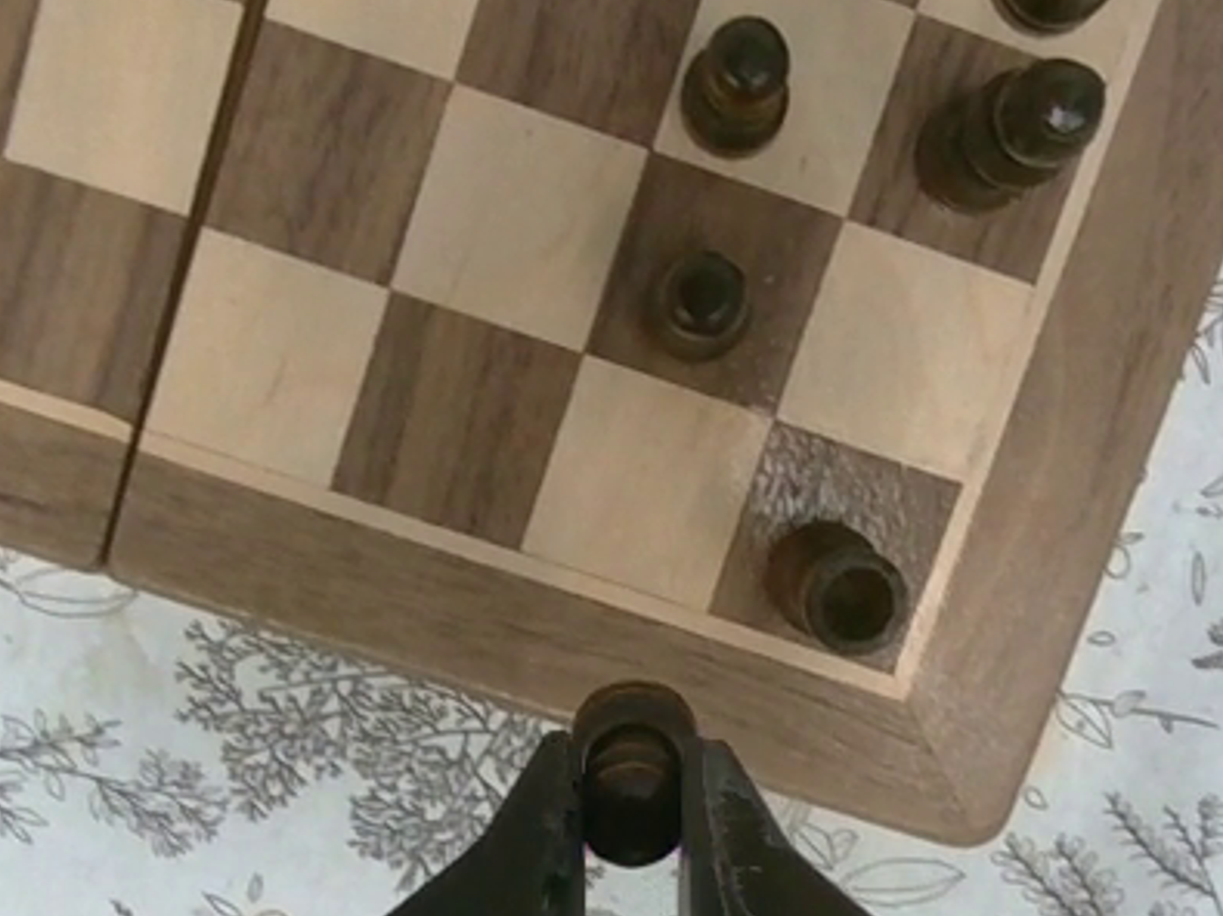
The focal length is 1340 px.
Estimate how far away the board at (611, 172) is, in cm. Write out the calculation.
Real size ≈ 14.2 cm
Edge pixels: (253, 58), (1181, 355)
Size in the image = √((1181 - 253)² + (355 - 58)²) = 974 px
Distance from the camera = focal length × real size / size in the image = 1340 × 14.2 / 974 = 19.5 cm
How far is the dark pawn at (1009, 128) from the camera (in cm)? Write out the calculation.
Real size ≈ 1.4 cm
Edge pixels: (987, 84), (1037, 184)
Size in the image = √((1037 - 987)² + (184 - 84)²) = 112 px
Distance from the camera = focal length × real size / size in the image = 1340 × 1.4 / 112 = 16.7 cm
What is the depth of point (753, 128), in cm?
18.1
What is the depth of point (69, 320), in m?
0.20
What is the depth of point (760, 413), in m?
0.20
